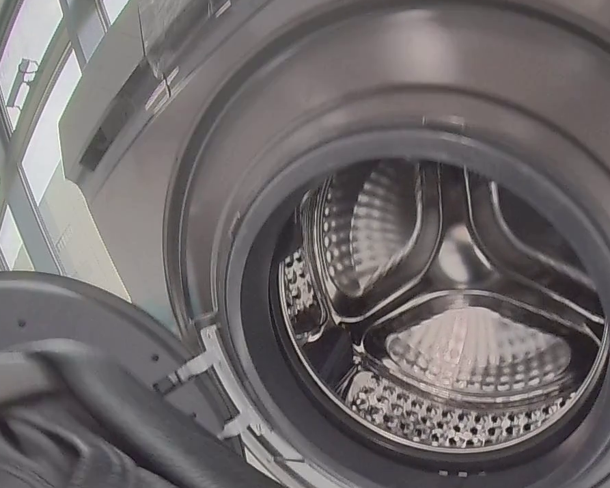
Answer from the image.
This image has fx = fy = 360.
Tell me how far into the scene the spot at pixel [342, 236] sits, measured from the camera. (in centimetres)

I'd say 58.0 cm.

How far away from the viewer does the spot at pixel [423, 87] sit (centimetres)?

Approximately 18.8 cm.

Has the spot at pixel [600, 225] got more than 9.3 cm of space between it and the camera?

Yep.

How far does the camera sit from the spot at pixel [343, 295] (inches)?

Around 23.9 in.

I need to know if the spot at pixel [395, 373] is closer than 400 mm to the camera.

Nope.

